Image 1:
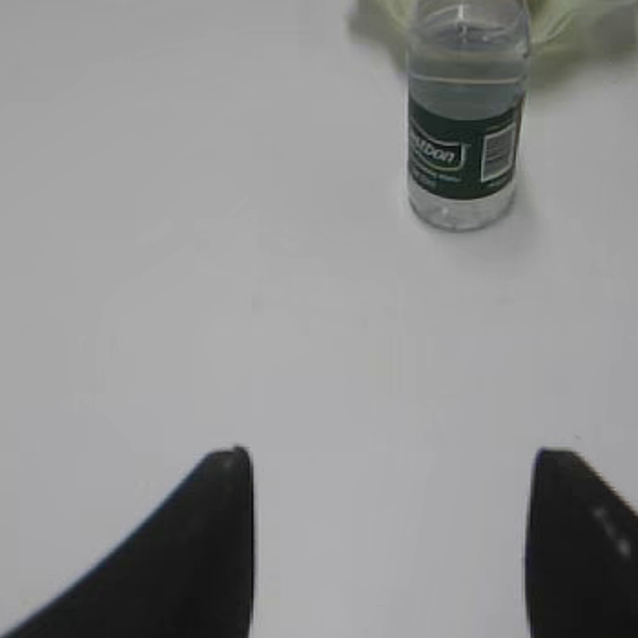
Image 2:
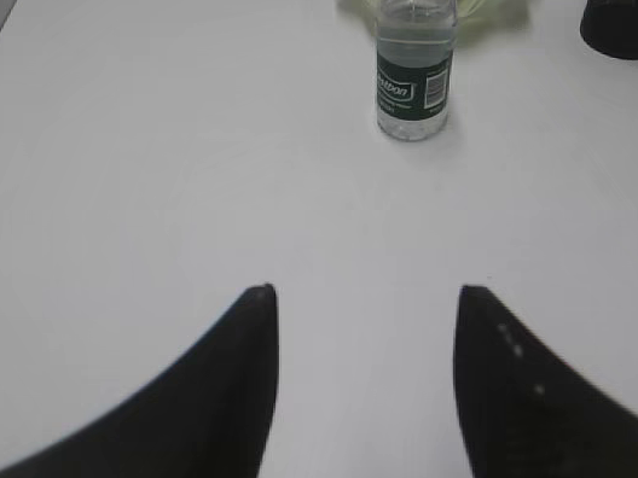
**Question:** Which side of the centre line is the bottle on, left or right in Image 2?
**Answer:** right

